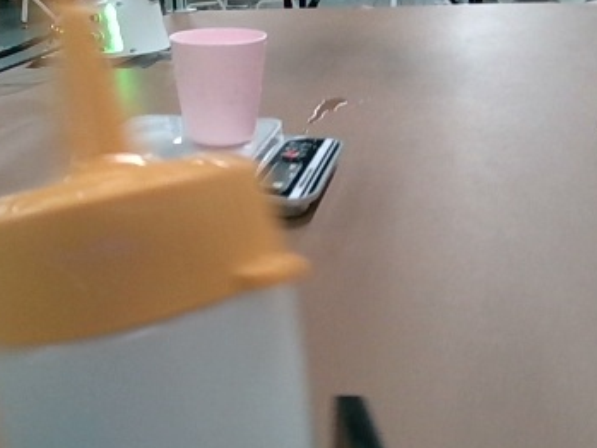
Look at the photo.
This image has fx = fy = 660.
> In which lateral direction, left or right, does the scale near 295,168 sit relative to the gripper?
Right, as far as I can tell.
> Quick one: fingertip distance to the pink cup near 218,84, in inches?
14.1 in away.
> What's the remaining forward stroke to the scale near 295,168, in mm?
About 359 mm along the axis.
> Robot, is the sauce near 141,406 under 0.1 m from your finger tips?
Yes
